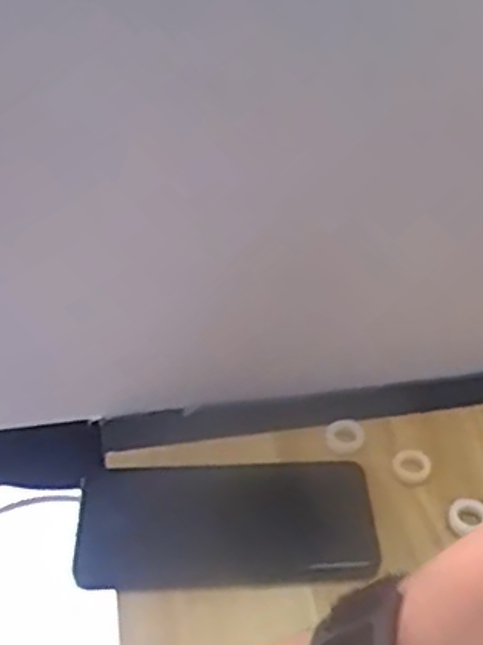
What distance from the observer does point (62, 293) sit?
1.641 feet

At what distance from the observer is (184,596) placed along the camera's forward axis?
1.483 ft

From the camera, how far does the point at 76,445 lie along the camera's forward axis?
553 mm

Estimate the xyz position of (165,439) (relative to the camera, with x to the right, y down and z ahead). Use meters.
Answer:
(-0.047, 0.072, 0.543)

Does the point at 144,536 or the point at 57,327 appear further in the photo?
the point at 57,327

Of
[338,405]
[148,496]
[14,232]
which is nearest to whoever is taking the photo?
[14,232]

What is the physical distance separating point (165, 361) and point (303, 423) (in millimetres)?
100

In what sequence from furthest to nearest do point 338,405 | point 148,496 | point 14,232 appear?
point 338,405 > point 148,496 > point 14,232

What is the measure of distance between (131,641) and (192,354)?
0.190 metres

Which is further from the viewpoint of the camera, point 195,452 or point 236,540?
point 195,452

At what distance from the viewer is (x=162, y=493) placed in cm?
49.7

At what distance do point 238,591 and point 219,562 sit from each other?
0.019m

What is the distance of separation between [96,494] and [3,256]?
143 mm

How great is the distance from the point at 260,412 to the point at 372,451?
0.252ft

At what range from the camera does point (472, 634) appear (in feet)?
0.714

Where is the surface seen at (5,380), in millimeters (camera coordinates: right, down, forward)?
(-149, 37, 557)

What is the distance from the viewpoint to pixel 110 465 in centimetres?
51.8

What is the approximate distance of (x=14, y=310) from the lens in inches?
19.86

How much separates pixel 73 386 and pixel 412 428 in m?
0.221

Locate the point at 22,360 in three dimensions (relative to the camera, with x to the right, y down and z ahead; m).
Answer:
(-0.136, 0.023, 0.546)

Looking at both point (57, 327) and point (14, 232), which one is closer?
point (14, 232)

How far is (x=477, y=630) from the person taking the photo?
21.6 centimetres

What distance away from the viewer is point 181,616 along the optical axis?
1.488 feet
